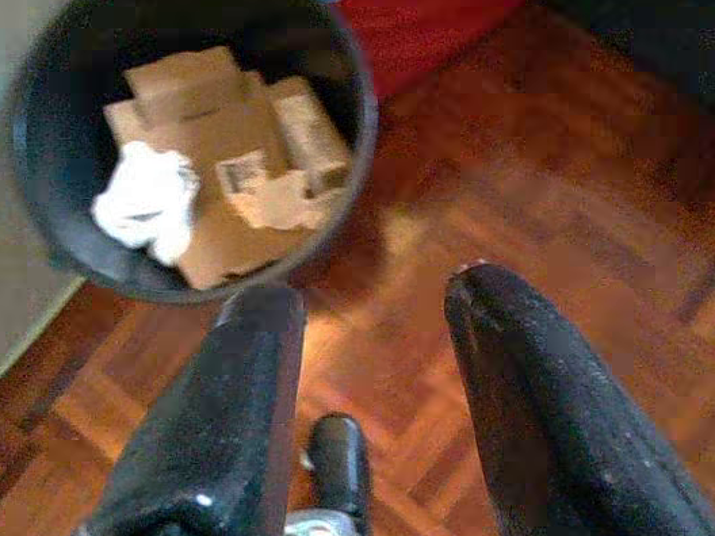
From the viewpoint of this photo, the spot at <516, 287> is 8.4 cm away.
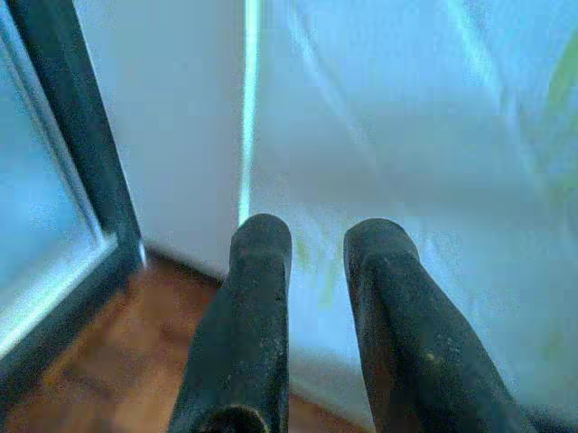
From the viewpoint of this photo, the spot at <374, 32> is 21.5 cm away.
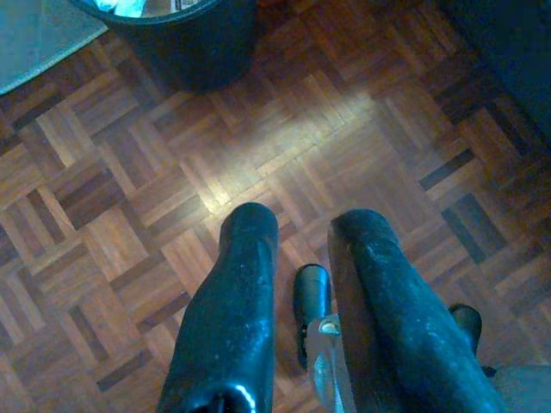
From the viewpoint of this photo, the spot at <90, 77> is 74.9 cm away.
